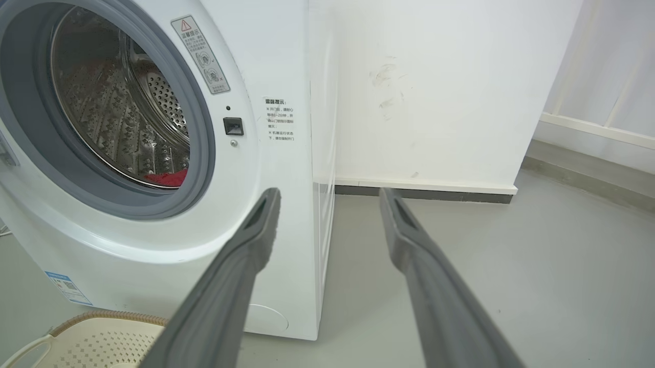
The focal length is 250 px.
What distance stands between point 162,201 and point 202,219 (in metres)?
0.069

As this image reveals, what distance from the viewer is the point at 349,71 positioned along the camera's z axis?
31.49 inches

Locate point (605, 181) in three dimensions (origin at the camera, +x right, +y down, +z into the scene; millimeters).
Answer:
(1165, -1, 993)

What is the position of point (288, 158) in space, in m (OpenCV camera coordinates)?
(-0.045, -0.028, 0.303)

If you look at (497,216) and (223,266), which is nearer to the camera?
(223,266)

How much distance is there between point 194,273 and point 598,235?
1.203m

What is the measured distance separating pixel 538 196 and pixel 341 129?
2.792ft

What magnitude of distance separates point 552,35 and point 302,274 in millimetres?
909

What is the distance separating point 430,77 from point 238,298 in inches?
33.92

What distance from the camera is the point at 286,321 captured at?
495 mm

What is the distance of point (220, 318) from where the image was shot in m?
0.060

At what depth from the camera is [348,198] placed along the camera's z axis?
1.008m

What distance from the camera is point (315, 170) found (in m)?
0.338

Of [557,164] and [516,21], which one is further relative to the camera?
[557,164]

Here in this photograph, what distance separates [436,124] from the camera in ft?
2.751

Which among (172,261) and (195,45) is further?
(172,261)

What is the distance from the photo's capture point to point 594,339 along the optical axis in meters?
0.523

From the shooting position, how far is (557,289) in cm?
64.0

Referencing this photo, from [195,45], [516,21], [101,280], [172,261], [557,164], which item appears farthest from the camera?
[557,164]

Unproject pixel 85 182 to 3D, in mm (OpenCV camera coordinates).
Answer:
(-409, 1, 414)

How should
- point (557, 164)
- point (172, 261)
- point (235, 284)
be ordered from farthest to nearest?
point (557, 164) → point (172, 261) → point (235, 284)

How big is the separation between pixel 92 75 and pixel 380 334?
0.892 metres

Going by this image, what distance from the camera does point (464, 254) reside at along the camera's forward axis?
2.466 ft
